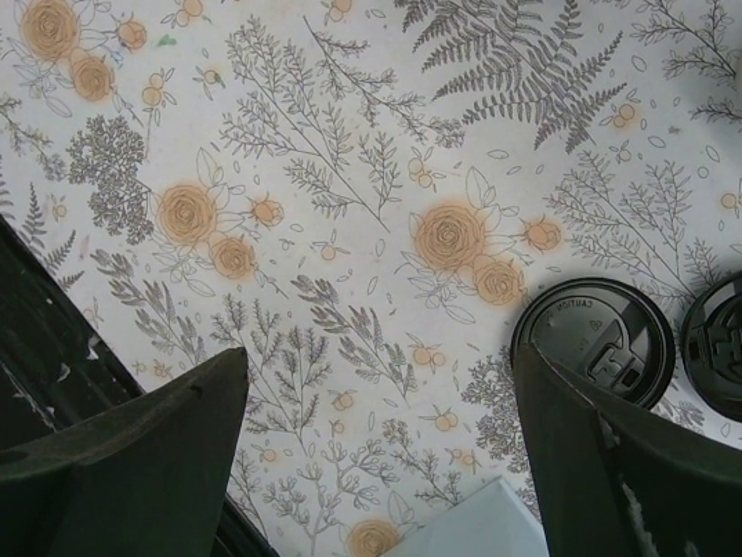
Relative to the gripper, the black lid at [598, 326] is on the right.
The fingertips would draw even with the black lid at [598, 326] after a forward move of 114 millimeters.
